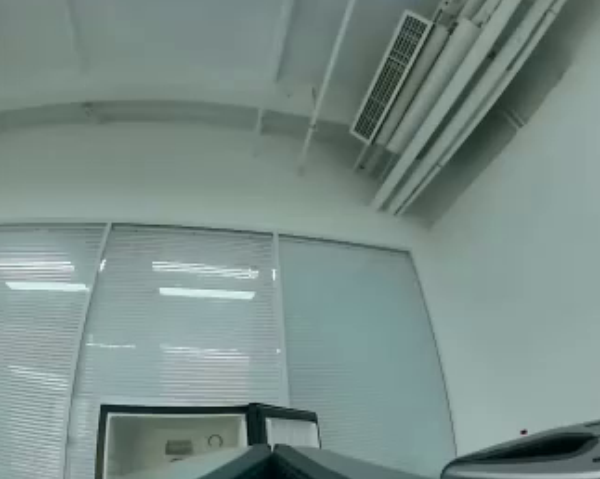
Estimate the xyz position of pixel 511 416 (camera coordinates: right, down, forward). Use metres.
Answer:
(1.296, 0.966, 1.250)

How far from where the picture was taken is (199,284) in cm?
152.8

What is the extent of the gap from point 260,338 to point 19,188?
2.15 meters

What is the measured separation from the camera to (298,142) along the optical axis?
263.0 cm

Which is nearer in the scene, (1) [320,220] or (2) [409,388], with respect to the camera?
(2) [409,388]

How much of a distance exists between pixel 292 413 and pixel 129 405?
1.668 ft

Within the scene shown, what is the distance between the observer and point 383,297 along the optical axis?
6.012ft

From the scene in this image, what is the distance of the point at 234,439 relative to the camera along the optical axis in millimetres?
678

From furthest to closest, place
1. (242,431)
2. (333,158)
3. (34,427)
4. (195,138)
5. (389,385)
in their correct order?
1. (333,158)
2. (195,138)
3. (389,385)
4. (34,427)
5. (242,431)

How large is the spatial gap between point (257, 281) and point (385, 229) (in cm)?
115.1

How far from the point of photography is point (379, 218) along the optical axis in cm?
229.6

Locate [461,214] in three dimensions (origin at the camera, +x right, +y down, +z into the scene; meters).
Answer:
(1.241, -0.228, 2.078)

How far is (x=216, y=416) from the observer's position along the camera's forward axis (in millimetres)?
627

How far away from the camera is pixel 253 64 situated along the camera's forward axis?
205.0 cm

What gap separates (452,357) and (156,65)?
3000 mm

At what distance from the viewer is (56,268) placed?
1318 millimetres

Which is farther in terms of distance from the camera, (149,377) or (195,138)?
(195,138)

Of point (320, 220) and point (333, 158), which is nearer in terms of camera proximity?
point (320, 220)

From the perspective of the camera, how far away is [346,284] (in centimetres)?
180.9

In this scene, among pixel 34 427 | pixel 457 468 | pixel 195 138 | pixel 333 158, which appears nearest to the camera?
pixel 457 468

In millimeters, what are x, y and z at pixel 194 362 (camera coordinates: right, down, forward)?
(-533, 612, 1248)

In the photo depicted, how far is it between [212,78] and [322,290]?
1792 mm

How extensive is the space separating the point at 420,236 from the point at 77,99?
302.5 centimetres
